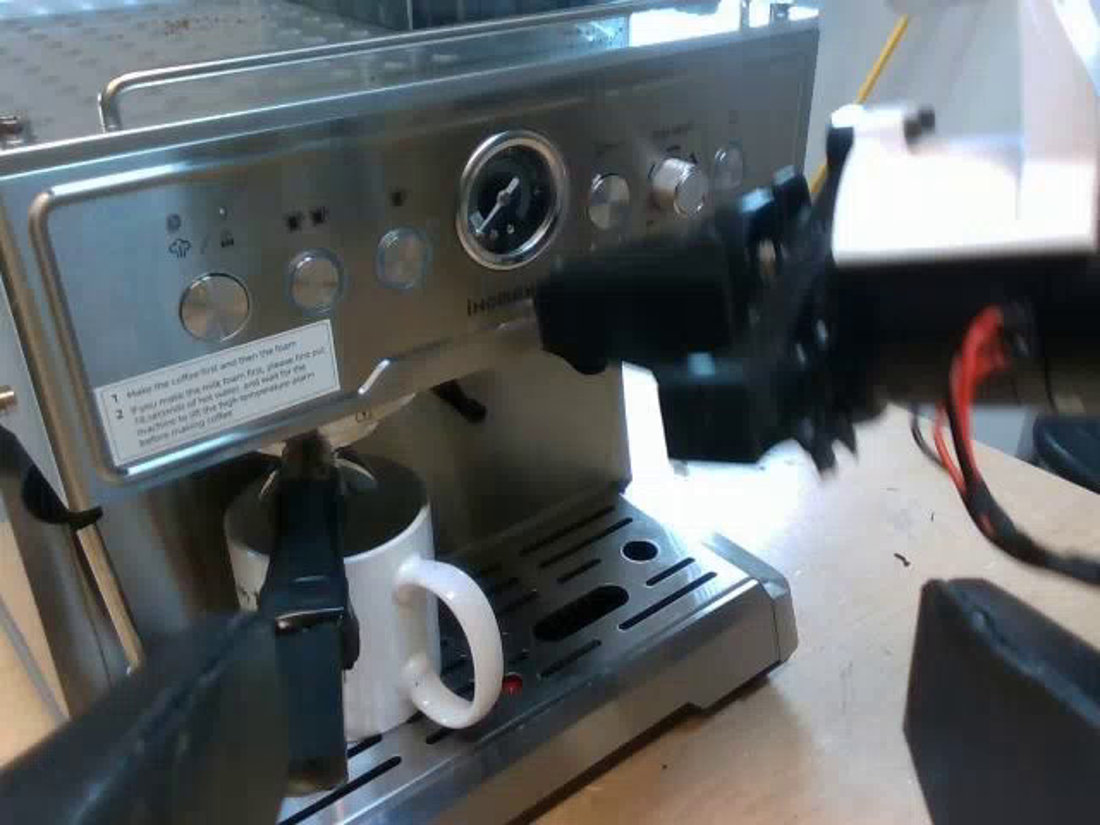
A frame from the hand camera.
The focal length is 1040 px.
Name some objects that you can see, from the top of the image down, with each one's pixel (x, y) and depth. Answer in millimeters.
- silver espresso machine: [231, 231], 281 mm
- white mug: [391, 566], 401 mm
- black portafilter: [305, 590], 300 mm

